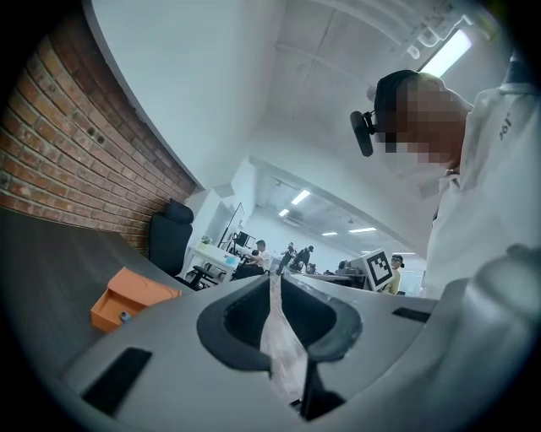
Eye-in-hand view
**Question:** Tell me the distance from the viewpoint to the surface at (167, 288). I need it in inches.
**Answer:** 14.6in, roughly.

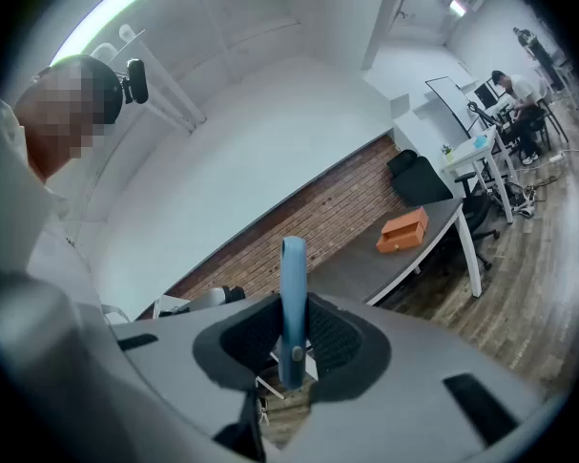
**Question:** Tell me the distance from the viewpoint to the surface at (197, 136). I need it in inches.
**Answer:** 49.7in, roughly.

